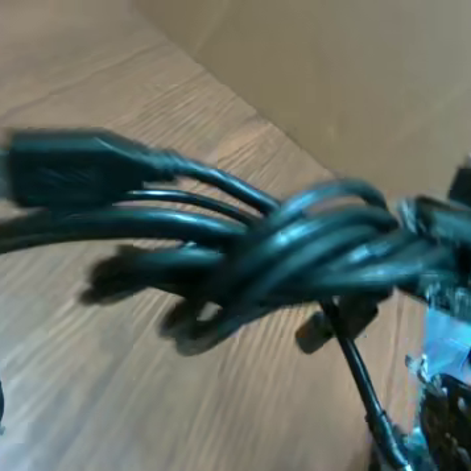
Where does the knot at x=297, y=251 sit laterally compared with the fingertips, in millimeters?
19 millimeters right
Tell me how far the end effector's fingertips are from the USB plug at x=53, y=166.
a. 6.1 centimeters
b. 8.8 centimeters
a.
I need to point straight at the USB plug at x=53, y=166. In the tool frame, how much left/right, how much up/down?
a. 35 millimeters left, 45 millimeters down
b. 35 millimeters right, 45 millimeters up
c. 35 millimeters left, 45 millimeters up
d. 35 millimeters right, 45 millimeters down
c.
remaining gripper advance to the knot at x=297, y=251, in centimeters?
1.9 centimeters
